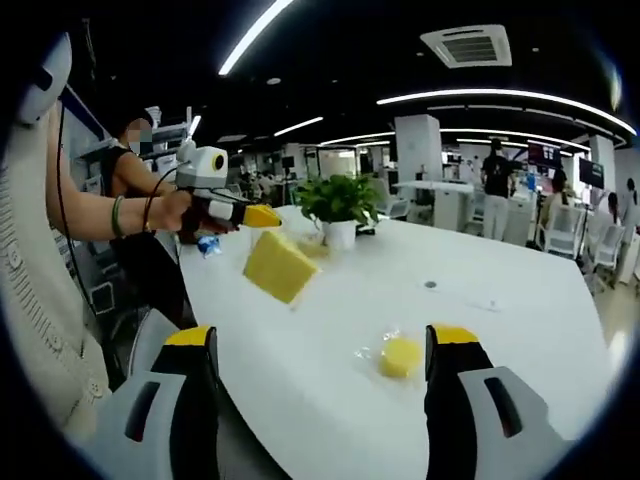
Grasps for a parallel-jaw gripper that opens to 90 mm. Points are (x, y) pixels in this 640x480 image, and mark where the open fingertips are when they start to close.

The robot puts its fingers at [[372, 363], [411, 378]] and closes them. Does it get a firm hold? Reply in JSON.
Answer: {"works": false, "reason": "slips"}

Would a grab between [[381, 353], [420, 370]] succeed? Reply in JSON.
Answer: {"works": true}

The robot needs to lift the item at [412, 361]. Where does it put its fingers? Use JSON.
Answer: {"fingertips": [[378, 357], [422, 364]]}

